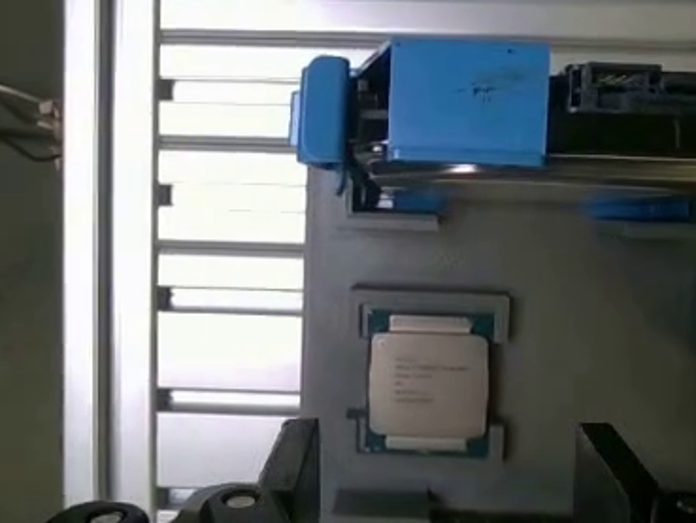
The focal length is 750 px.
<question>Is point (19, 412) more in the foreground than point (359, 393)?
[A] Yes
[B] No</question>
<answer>B</answer>
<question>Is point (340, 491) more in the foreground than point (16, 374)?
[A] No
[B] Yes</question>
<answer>B</answer>
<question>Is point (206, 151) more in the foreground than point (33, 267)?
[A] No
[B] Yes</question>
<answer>B</answer>
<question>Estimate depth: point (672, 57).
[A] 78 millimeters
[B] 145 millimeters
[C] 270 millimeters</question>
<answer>C</answer>
